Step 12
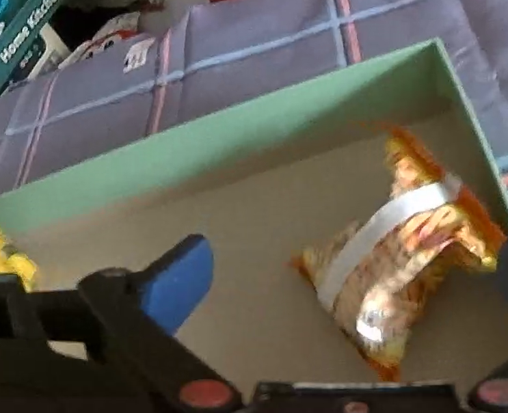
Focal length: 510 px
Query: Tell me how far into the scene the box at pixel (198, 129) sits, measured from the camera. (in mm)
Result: 287mm
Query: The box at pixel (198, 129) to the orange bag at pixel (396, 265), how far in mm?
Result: 145mm
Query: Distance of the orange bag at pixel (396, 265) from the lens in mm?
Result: 190mm
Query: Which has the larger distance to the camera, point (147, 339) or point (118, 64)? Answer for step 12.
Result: point (118, 64)
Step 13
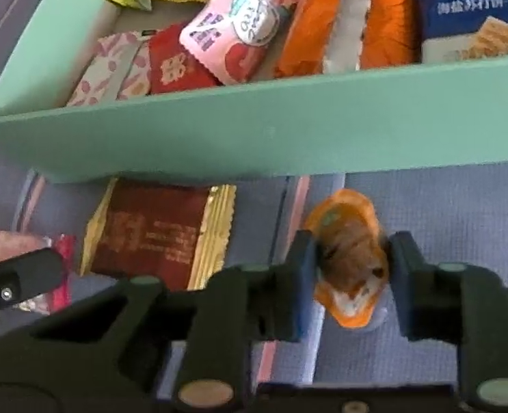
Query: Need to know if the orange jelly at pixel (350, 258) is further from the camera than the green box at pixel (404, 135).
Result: nope
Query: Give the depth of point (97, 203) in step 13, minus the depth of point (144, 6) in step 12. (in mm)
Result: -716mm
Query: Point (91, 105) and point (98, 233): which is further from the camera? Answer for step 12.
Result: point (91, 105)
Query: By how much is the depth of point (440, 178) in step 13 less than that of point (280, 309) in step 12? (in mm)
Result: 86mm
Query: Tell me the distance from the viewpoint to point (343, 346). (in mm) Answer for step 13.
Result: 167mm
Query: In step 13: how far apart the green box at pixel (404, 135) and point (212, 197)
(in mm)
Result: 82mm
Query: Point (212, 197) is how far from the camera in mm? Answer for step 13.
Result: 206mm
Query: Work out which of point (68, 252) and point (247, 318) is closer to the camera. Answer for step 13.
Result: point (247, 318)
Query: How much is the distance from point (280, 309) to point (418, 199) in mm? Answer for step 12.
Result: 106mm
